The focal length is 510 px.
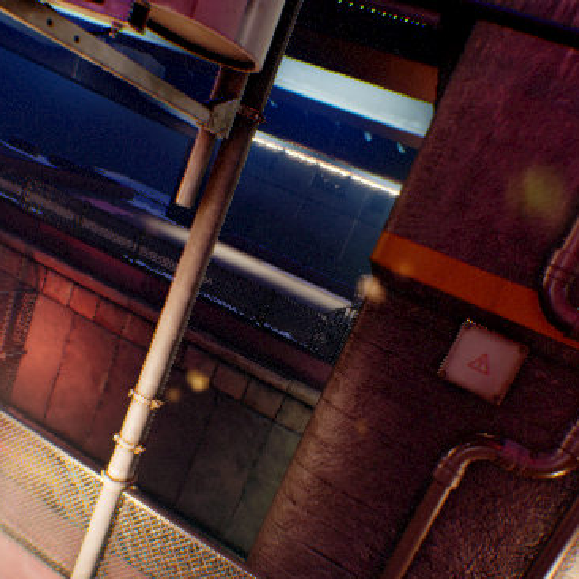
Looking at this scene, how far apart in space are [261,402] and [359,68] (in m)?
9.46

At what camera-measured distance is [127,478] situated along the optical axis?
4.09 m

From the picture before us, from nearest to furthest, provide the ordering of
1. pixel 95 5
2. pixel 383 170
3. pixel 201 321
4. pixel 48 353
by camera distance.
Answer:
1. pixel 95 5
2. pixel 201 321
3. pixel 48 353
4. pixel 383 170

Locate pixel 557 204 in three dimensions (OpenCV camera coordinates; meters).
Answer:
(2.31, -0.70, 4.57)

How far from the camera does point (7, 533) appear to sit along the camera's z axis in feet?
15.1

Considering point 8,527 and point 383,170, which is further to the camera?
point 383,170

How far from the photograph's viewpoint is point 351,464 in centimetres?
525

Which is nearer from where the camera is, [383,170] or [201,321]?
[201,321]

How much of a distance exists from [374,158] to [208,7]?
24236 mm

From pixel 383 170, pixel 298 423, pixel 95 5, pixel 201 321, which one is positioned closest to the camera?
pixel 95 5

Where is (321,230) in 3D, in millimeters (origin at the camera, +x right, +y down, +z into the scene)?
(2963, -5313, 48418)

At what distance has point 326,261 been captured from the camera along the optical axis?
159ft

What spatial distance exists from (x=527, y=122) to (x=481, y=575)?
14.1 ft

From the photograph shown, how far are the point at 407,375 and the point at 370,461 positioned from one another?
3.28ft

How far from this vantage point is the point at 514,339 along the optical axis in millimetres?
4732

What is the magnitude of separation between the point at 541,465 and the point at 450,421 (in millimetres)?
873

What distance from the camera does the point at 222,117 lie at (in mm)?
3345

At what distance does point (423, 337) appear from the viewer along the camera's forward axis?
500 cm

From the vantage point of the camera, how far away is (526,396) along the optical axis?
4.71 metres

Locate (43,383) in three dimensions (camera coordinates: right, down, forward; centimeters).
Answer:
(-912, 353, 1816)

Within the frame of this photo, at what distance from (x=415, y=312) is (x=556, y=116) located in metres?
2.03

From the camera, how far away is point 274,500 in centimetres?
569

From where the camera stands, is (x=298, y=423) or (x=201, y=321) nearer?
(x=298, y=423)
